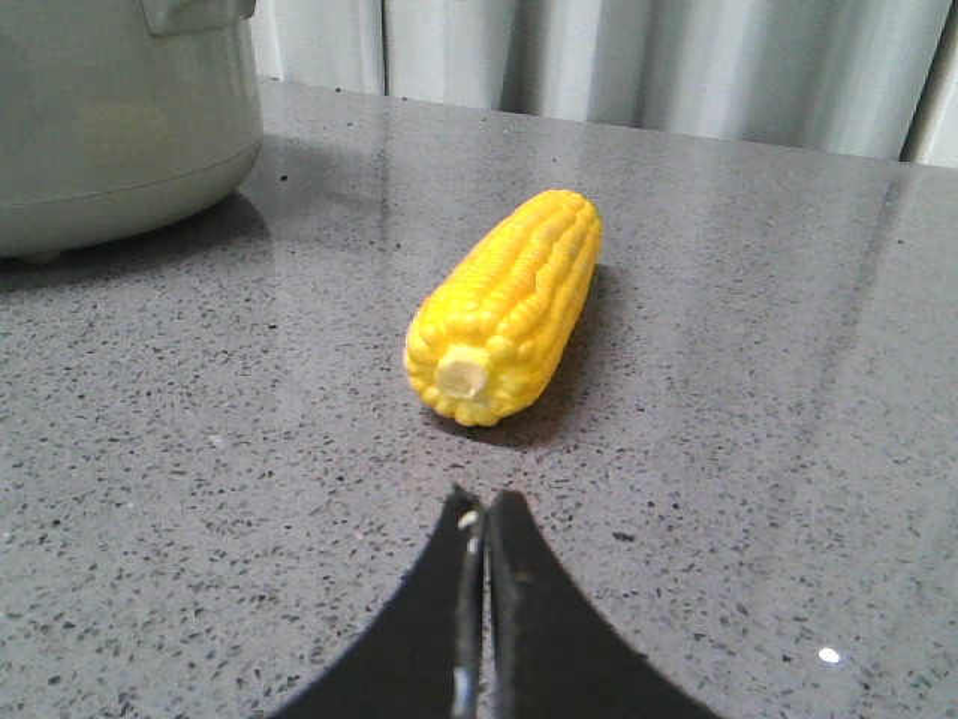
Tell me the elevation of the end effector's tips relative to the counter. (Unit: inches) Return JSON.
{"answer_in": 2.5}

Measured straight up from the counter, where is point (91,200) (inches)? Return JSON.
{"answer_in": 1.3}

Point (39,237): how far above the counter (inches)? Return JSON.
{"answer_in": 0.8}

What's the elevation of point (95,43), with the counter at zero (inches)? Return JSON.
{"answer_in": 3.7}

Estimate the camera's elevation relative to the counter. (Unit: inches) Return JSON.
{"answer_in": 5.9}

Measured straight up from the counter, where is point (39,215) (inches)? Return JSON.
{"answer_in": 1.2}

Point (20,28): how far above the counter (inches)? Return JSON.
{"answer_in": 4.0}

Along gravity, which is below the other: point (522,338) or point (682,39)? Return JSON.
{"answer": "point (522,338)"}

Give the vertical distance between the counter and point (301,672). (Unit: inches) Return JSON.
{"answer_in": 0.0}

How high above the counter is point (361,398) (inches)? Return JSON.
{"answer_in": 0.0}

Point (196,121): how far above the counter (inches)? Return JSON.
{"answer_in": 2.3}

